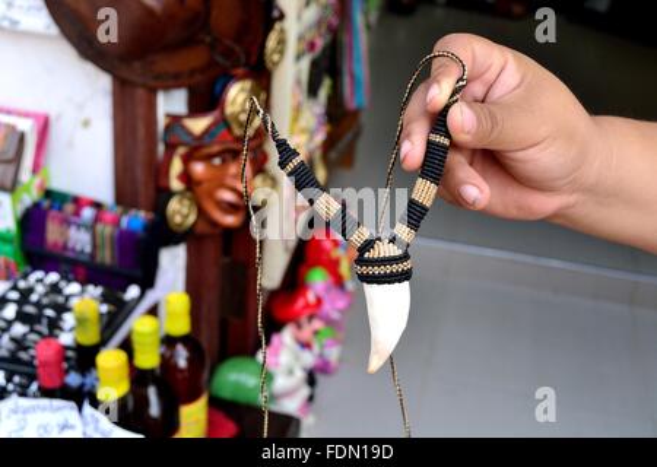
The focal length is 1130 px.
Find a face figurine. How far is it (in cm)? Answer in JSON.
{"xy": [221, 184], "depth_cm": 143.6}
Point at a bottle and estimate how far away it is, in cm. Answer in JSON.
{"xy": [184, 367], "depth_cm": 136.8}
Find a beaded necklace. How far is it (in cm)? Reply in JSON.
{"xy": [370, 247], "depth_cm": 76.4}
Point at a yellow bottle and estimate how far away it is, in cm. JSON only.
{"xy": [114, 387], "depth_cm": 113.8}
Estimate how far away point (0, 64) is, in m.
1.121
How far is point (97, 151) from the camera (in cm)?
136.1
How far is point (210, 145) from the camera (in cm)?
141.9
